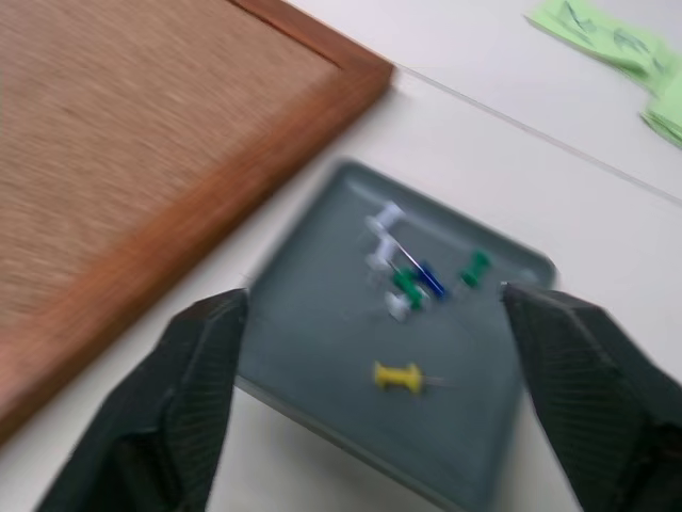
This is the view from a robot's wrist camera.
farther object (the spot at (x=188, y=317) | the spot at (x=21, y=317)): the spot at (x=21, y=317)
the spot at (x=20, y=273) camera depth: 0.127 m
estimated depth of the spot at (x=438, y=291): 0.162 m
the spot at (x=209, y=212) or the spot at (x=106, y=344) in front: the spot at (x=106, y=344)
